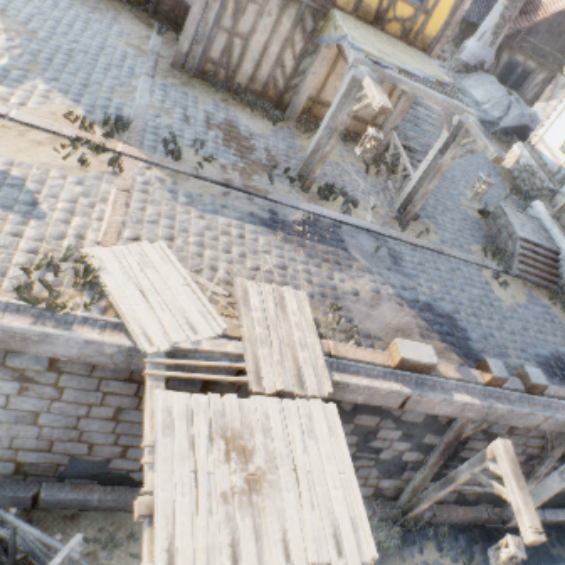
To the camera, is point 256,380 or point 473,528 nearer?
point 256,380

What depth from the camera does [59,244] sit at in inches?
314

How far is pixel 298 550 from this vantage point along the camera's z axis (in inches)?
239

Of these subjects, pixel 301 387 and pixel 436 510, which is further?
pixel 436 510

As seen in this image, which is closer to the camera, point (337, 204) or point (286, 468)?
point (286, 468)

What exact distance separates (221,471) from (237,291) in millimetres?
2864

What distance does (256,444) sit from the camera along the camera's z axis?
6.68m

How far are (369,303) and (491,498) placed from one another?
5303mm

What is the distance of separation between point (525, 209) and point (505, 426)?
361 inches

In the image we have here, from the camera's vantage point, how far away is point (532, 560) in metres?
11.6

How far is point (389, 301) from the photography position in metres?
10.3

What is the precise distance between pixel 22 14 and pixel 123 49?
6.92ft

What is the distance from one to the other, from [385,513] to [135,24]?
13204 millimetres

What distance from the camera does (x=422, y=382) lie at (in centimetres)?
902

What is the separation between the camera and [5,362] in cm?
737

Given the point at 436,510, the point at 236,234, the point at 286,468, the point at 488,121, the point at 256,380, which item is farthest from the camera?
the point at 488,121

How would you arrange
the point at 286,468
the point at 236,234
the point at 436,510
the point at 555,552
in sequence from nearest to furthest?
the point at 286,468
the point at 236,234
the point at 436,510
the point at 555,552

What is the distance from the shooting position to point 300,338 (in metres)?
8.21

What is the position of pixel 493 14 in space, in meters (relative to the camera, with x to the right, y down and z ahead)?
(9.71, -12.35, 22.57)

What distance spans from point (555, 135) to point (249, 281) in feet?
48.5

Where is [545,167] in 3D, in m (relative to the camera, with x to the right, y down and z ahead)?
(9.46, -4.13, 17.94)

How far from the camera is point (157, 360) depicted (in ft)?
23.1

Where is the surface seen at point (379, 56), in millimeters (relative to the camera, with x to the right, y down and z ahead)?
(2063, -4810, 10792)
